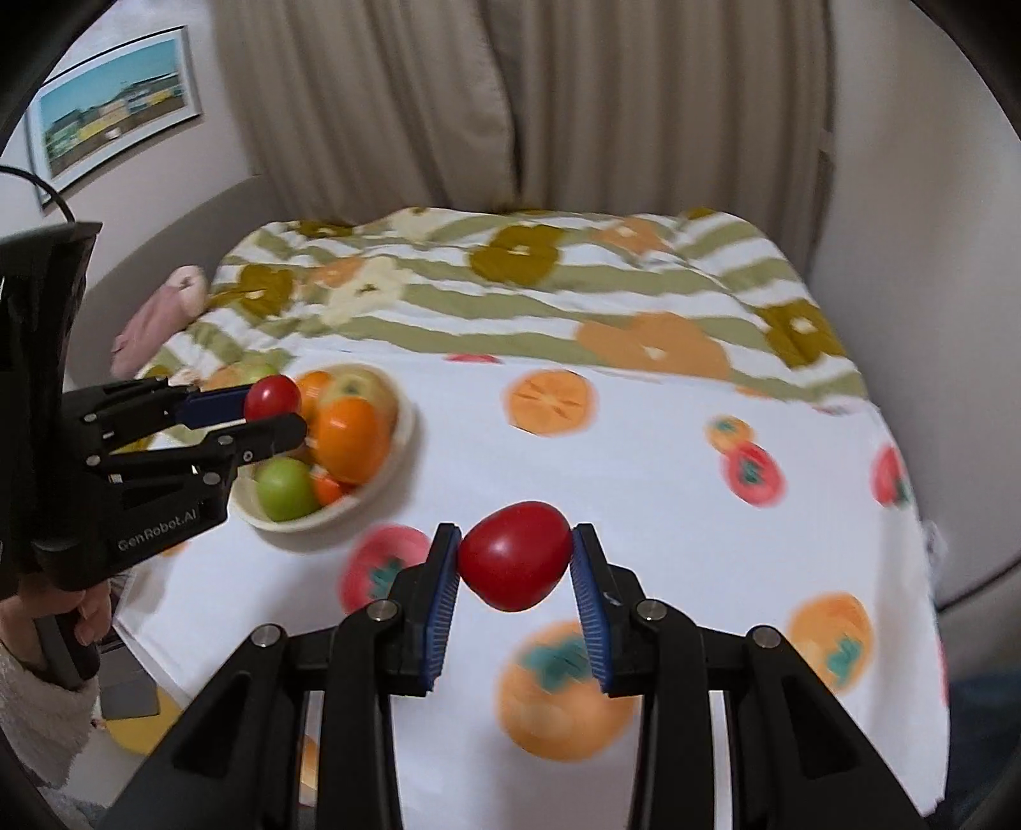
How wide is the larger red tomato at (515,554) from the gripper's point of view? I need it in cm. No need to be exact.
3

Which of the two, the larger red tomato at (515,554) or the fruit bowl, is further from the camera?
fruit bowl

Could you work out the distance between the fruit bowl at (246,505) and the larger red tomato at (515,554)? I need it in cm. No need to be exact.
30

